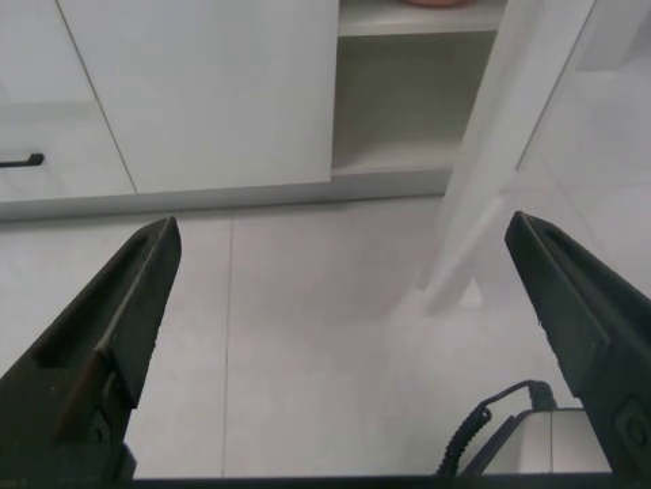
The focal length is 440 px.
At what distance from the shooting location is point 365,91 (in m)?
1.052

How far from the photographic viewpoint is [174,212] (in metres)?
0.950

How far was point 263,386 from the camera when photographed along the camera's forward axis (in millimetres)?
726

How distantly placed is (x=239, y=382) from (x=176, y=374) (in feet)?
0.350

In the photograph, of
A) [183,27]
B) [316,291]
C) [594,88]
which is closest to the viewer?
[183,27]

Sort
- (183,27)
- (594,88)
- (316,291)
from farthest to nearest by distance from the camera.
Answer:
1. (594,88)
2. (316,291)
3. (183,27)

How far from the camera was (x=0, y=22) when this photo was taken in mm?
586

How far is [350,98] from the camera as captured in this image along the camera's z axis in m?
1.030

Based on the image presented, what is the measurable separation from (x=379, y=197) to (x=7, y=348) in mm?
777

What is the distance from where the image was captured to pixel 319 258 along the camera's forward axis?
895mm

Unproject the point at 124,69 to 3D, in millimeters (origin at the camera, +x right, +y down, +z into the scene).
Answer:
(-303, -263, 660)

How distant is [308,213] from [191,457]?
0.527 metres

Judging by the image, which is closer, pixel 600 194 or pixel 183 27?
pixel 183 27

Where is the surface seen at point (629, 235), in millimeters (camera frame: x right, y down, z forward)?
(656, -19, 963)

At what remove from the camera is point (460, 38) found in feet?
3.990

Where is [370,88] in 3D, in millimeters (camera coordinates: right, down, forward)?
(108, -368, 1057)

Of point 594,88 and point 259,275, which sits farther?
point 594,88

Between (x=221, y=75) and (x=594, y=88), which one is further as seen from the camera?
(x=594, y=88)

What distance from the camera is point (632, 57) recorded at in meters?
1.444

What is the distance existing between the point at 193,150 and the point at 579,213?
0.836 meters

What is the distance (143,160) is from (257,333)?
0.372 m

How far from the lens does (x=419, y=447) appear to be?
674 mm

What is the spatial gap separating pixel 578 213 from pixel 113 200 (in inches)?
39.80
